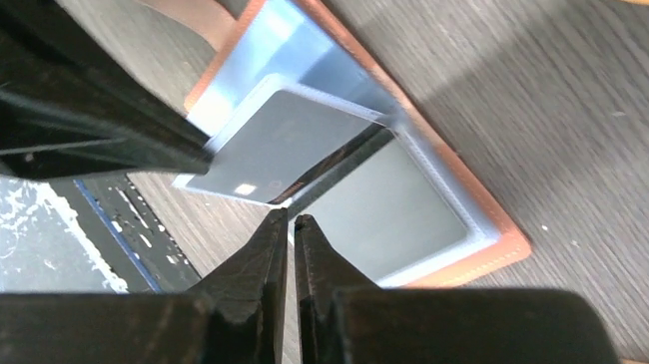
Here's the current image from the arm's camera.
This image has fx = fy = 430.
| the salmon card holder at (498, 234) left/right of gripper | Right. |
